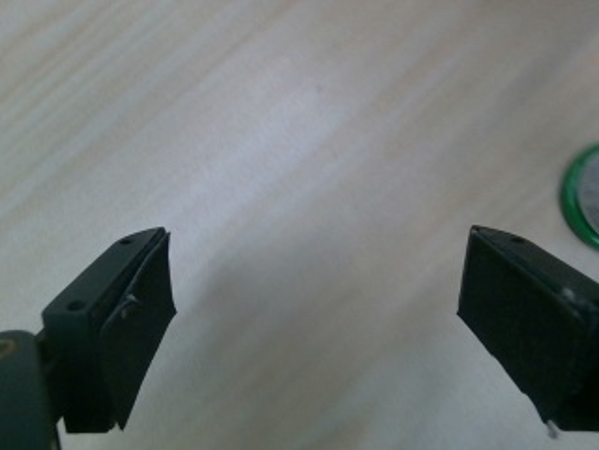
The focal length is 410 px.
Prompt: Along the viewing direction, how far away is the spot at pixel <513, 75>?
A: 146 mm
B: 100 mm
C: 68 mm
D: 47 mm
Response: A

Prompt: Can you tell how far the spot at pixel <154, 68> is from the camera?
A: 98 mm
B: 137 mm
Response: B

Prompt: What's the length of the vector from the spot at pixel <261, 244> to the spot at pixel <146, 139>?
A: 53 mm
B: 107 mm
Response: A

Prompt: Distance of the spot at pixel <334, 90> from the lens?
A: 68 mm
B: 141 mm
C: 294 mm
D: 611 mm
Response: B

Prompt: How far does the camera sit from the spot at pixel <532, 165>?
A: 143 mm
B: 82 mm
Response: A

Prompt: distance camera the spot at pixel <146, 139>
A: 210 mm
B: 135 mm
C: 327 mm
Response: B

